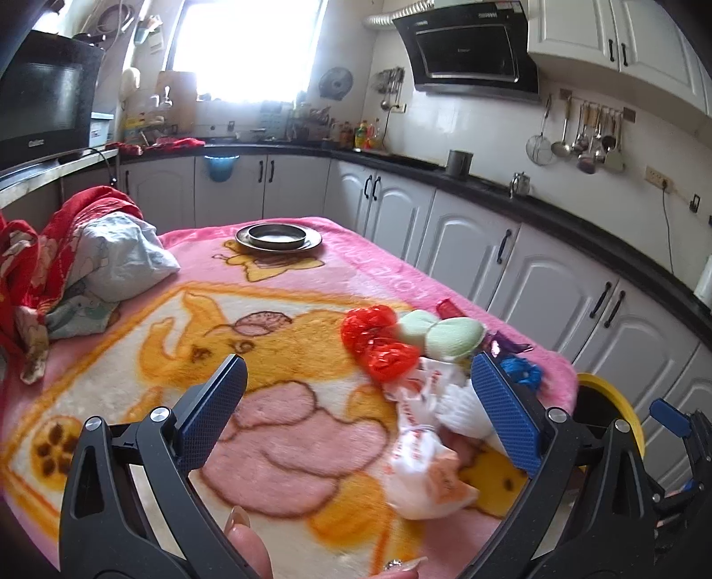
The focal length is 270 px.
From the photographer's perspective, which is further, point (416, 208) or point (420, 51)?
point (420, 51)

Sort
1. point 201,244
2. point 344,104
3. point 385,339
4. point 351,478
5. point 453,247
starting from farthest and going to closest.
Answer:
point 344,104 → point 453,247 → point 201,244 → point 385,339 → point 351,478

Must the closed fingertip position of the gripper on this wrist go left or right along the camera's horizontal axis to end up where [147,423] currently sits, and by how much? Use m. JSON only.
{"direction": "left", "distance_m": 0.061}

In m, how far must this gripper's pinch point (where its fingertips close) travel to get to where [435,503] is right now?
0.128

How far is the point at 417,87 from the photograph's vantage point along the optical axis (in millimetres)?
1508

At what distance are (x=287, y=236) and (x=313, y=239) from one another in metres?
0.065

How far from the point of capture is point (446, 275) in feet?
3.564

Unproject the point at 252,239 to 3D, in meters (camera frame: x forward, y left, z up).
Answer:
(0.552, 0.222, 0.093)

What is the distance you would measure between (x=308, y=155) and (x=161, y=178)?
86.8 cm

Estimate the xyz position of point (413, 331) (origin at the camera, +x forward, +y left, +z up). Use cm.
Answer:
(32.6, -7.0, -5.8)

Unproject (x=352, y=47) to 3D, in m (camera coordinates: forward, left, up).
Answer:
(1.695, 0.028, 2.006)

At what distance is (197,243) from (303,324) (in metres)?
0.350

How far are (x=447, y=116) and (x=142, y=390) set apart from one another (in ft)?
6.297

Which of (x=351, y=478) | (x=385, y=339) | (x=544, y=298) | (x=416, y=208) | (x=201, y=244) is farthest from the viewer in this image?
(x=416, y=208)

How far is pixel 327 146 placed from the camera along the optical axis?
1751 mm

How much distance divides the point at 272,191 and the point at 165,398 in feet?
4.823

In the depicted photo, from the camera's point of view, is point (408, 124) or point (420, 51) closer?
point (420, 51)

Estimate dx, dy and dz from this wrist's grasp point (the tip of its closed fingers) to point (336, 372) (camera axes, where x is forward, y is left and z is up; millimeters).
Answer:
(170, 22, -67)

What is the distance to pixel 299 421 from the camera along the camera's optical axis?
23.4 centimetres

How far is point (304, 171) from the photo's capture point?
1544 millimetres

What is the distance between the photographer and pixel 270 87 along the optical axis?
62.56 inches

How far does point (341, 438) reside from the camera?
8.90 inches

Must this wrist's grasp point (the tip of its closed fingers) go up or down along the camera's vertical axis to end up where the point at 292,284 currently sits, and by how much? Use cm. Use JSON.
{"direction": "up", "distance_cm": 3.3}

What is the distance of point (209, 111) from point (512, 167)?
77.74 inches

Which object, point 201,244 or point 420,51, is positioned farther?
point 420,51

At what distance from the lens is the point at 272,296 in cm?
41.1

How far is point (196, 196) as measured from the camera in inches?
48.54
